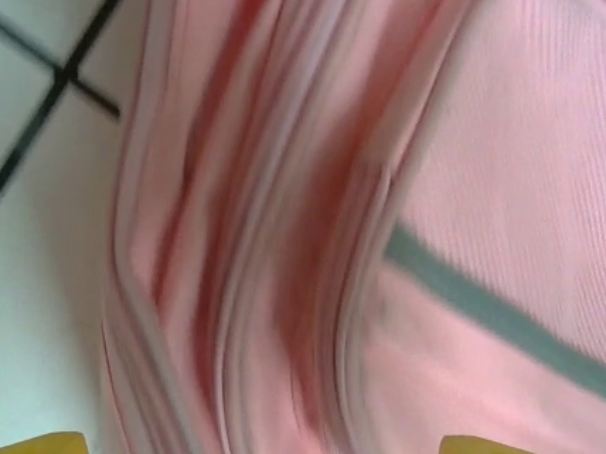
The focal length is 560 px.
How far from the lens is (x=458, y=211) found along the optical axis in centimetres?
15.9

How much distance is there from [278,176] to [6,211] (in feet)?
0.219

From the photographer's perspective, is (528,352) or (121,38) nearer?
(121,38)

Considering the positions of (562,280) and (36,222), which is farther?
(562,280)

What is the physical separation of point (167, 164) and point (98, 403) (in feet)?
0.221

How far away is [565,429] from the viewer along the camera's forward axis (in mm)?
199

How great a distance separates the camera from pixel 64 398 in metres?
0.139

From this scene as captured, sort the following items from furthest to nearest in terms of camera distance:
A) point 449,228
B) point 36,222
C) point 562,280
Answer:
point 562,280 > point 449,228 > point 36,222

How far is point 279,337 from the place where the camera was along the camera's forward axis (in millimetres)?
141

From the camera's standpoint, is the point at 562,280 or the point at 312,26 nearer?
the point at 312,26

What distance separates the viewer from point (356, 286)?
0.448ft

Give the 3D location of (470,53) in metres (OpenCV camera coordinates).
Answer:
(0.043, -0.044, 0.149)

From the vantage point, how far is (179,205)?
138 mm

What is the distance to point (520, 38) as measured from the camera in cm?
15.5

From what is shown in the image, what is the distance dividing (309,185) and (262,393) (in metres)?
0.053

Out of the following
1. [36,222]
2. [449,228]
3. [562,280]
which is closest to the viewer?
[36,222]

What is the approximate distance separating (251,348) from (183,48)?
76 millimetres

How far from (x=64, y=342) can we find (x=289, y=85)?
8.7 cm

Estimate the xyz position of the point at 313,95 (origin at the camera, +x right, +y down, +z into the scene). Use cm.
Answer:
(0.2, -3.1, 13.7)

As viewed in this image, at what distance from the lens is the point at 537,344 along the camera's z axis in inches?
7.34

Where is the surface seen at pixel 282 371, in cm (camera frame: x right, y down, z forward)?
(-0.5, 3.7, 14.2)

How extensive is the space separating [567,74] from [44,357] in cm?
16.2

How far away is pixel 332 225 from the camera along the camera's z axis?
142mm
